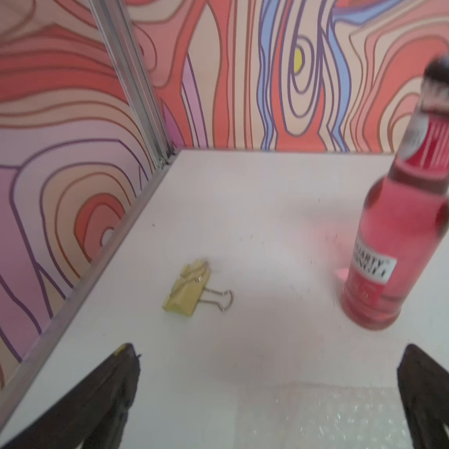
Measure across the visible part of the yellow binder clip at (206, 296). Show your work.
Real span ~ 6.4 cm
Edges: (176, 280), (229, 308)
Span in the image = sqrt((229 - 176)**2 + (308 - 280)**2) = 60 px
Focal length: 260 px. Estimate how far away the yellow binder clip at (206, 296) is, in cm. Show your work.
Depth = focal length * real span / span in the image = 260 * 6.4 / 60 = 27.7 cm
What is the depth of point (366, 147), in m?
0.466
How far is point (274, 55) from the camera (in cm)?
40.5
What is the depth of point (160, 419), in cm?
21.6
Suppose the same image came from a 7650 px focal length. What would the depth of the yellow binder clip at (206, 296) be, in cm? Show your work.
Depth = focal length * real span / span in the image = 7650 * 6.4 / 60 = 816.0 cm
